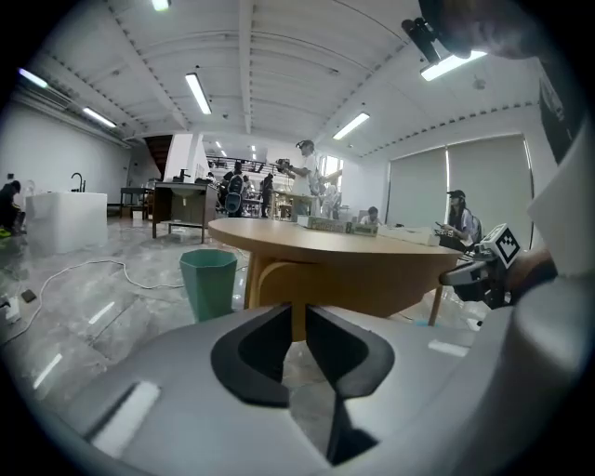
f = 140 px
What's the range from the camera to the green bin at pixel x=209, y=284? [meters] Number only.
0.45
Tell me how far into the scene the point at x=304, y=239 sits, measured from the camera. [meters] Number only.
0.20
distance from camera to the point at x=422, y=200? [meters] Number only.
2.66
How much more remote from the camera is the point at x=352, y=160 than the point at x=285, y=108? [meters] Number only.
1.85
